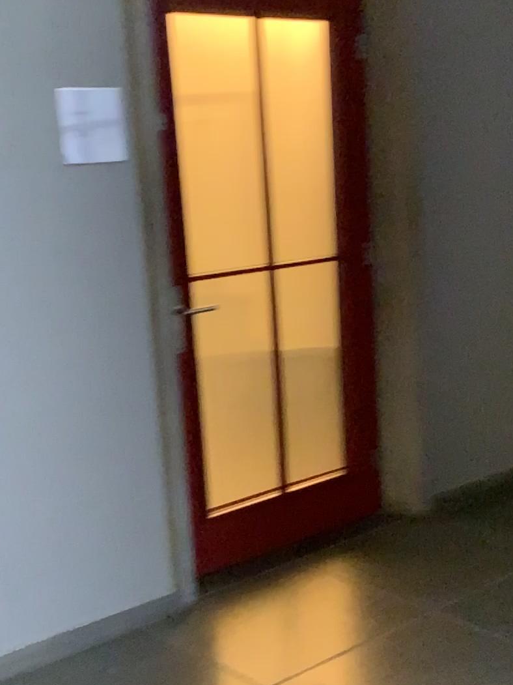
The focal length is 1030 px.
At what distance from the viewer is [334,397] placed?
421cm

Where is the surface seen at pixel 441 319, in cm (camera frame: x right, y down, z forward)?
(77, -9, 430)

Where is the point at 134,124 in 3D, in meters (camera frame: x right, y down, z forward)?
(-0.38, -0.67, 3.24)

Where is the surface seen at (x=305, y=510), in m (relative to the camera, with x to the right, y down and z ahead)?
(0.20, 0.68, 4.11)

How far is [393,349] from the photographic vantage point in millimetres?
4176

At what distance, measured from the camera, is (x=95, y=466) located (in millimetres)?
3254

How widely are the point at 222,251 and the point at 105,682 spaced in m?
1.55

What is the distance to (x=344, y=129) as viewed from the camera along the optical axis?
4109mm

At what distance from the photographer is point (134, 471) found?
3.35 metres

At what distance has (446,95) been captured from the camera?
426 centimetres

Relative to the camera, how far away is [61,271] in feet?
10.3

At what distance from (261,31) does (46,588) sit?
2084 millimetres

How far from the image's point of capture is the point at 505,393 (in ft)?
15.2

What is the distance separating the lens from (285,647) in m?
3.16
